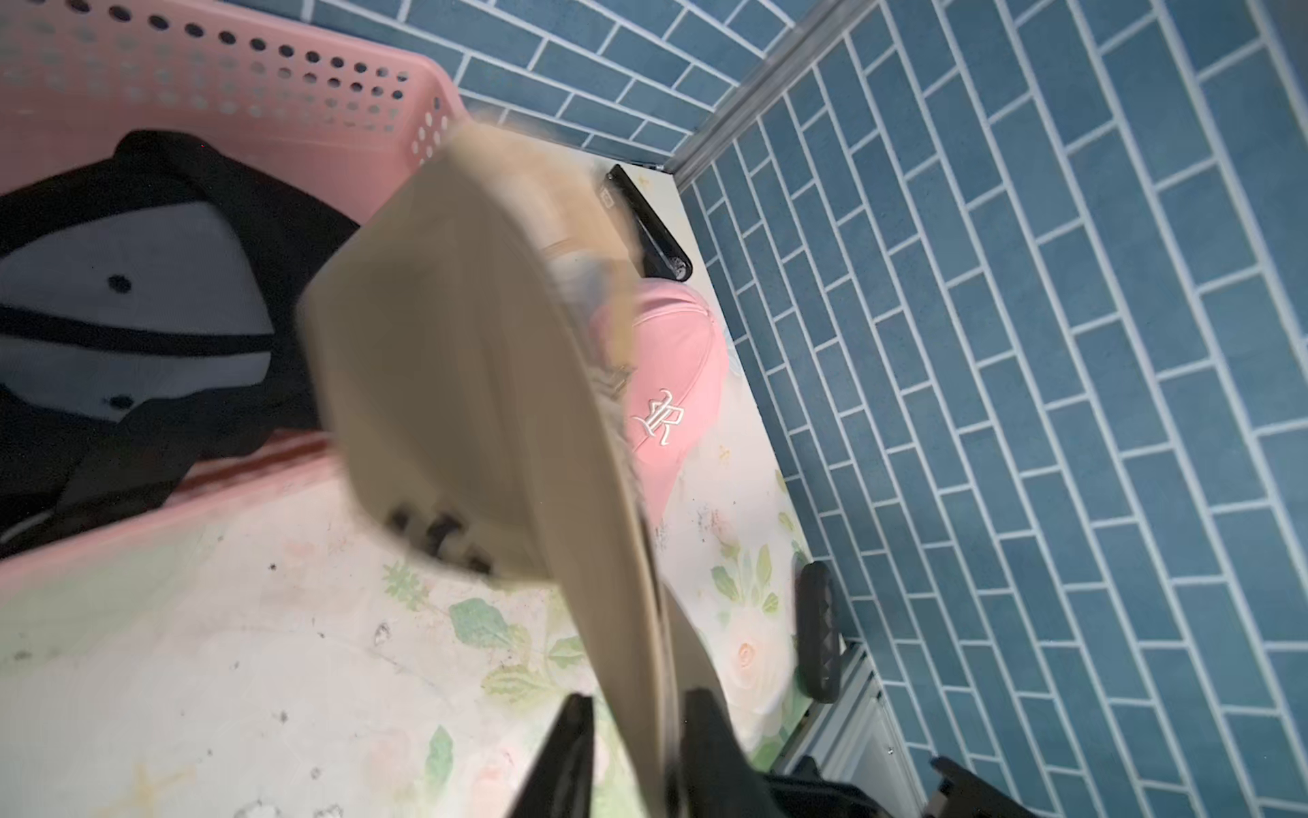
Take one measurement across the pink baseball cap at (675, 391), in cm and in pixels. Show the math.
True span ≈ 22.3 cm
Opposite edges: (662, 514), (687, 284)
Span in pixels = sqrt((687 - 662)^2 + (514 - 284)^2) = 231 px
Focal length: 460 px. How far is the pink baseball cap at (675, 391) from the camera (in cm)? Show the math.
Distance = focal length * true span / span in pixels = 460 * 22.3 / 231 = 44.4 cm
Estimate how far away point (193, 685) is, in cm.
24.0
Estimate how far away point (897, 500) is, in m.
0.618
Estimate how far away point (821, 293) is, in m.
0.628
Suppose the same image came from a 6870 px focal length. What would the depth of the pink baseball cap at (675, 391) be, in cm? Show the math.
Distance = focal length * true span / span in pixels = 6870 * 22.3 / 231 = 663.2 cm
